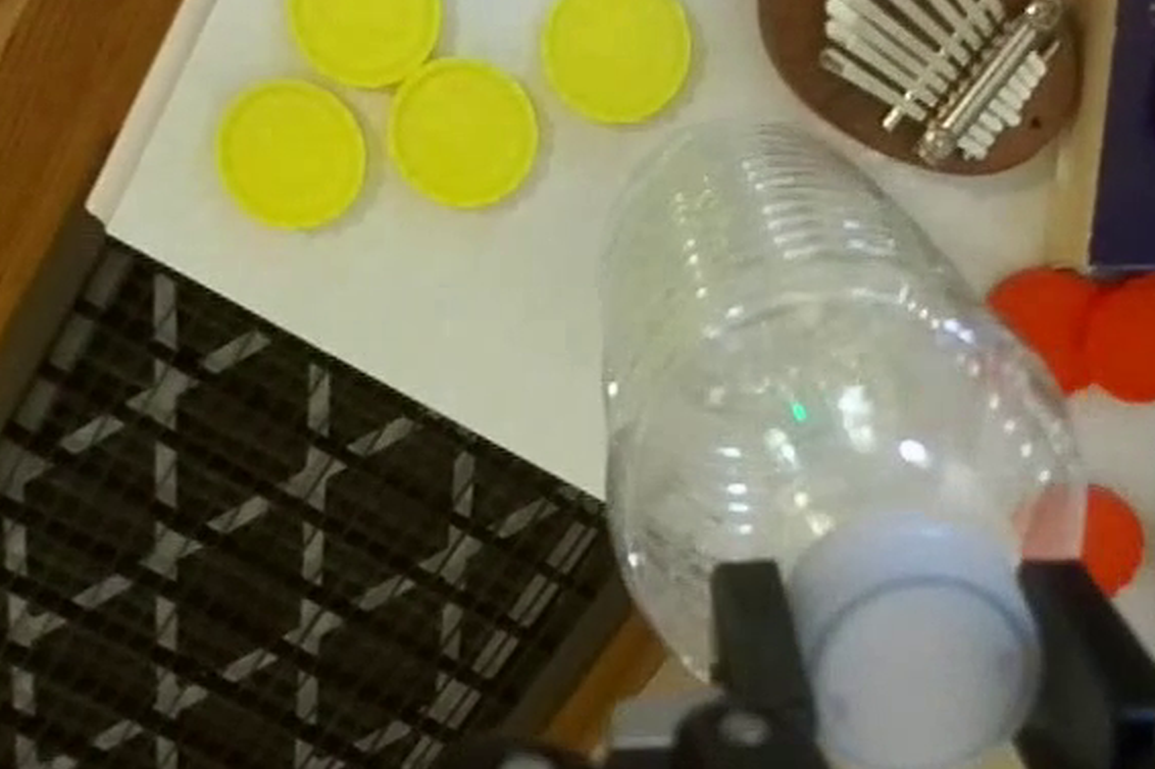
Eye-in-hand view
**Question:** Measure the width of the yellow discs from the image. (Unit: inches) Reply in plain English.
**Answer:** From the image, the width of the yellow discs is estimated at 1.3 inches.

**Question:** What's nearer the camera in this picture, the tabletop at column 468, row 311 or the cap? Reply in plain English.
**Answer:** Measured from the camera, the closer of the tabletop and the cap is the cap.

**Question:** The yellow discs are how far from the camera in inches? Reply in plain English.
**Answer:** From where the picture was taken, the yellow discs are about 12.6 inches away.

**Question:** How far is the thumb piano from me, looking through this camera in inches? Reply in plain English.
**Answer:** The distance from the camera to the thumb piano is 11.8 inches.

